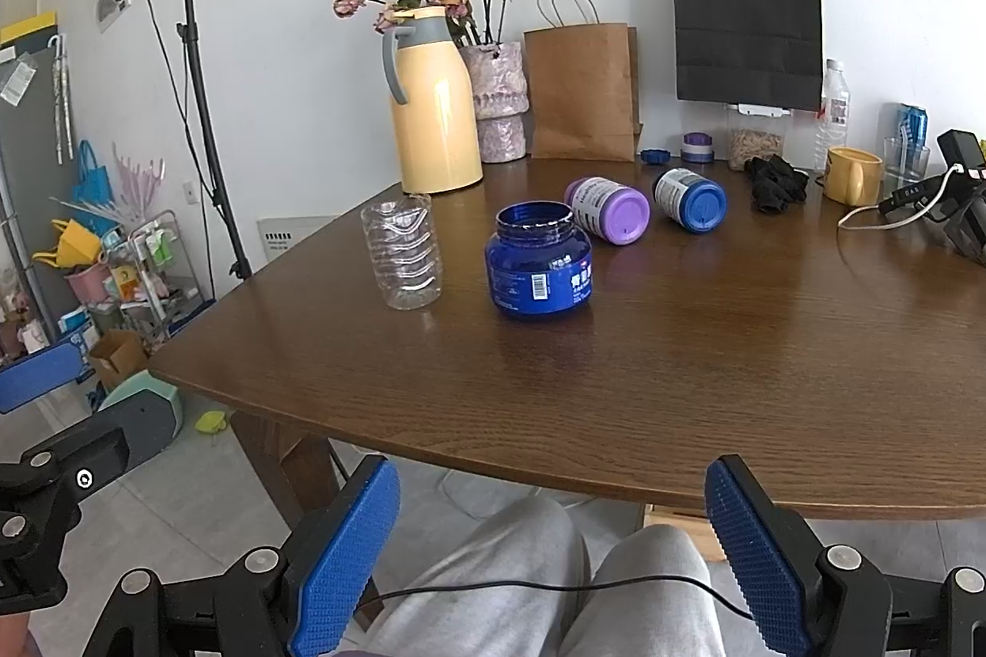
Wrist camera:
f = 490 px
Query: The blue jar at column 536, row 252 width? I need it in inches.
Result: 3.3 in
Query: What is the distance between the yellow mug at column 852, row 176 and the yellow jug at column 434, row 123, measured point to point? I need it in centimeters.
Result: 63.3 cm
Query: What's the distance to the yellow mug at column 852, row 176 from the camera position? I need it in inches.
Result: 23.1 in
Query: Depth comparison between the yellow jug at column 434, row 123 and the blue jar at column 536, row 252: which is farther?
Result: The yellow jug
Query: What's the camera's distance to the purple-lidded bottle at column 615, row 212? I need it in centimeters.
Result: 48.9 cm
